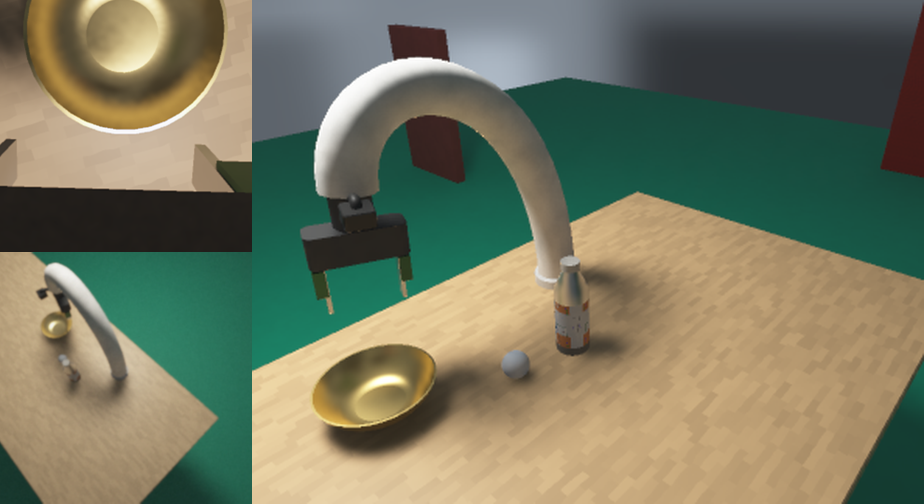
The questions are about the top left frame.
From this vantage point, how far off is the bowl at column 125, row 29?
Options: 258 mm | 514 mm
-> 258 mm
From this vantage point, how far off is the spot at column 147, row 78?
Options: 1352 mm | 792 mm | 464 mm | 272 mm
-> 272 mm
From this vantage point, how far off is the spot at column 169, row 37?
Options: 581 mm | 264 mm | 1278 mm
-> 264 mm
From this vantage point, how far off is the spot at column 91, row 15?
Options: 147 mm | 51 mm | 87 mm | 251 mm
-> 251 mm
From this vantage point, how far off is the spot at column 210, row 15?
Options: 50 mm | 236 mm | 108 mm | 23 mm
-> 236 mm
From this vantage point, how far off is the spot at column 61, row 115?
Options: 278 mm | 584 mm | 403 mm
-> 278 mm
